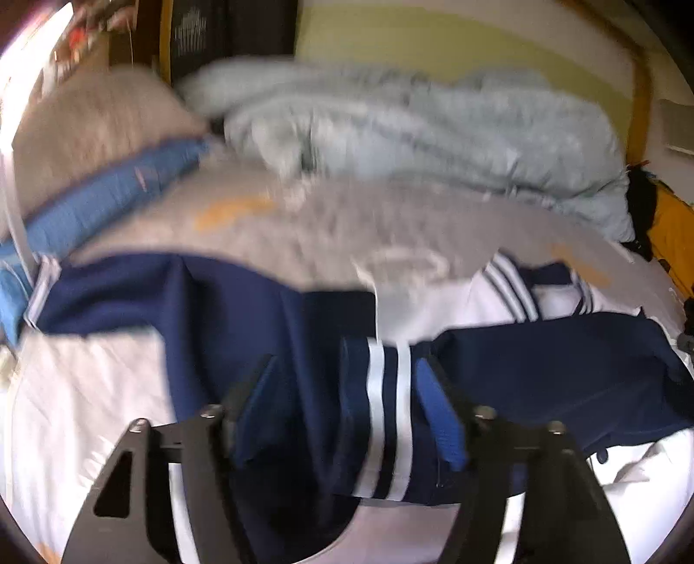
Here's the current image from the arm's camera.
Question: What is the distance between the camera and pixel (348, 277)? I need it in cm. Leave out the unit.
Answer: 27.5

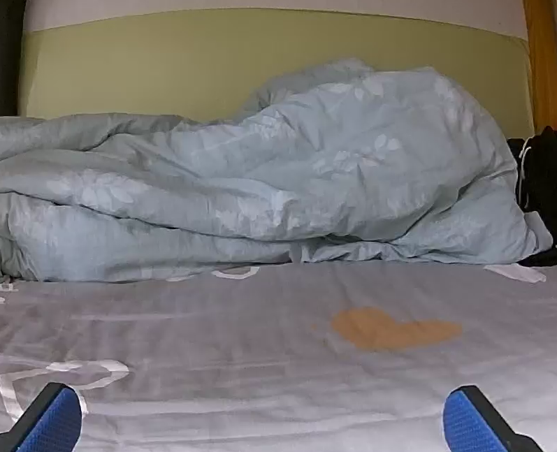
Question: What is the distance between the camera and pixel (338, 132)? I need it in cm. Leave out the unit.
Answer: 70.8

